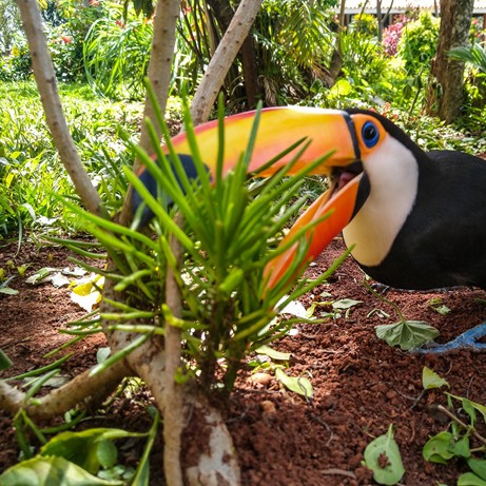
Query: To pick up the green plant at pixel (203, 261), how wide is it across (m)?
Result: Edge to edge, the green plant at pixel (203, 261) spans 0.171 meters.
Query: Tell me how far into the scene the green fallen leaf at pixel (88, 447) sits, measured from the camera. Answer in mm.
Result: The camera is separated from the green fallen leaf at pixel (88, 447) by 524 millimeters.
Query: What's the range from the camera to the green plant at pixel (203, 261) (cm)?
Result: In this image, the depth of the green plant at pixel (203, 261) is roughly 50.8 centimeters.
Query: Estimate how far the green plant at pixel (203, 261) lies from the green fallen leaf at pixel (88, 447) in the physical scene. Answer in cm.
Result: From the green fallen leaf at pixel (88, 447) to the green plant at pixel (203, 261) it is 14.4 centimeters.
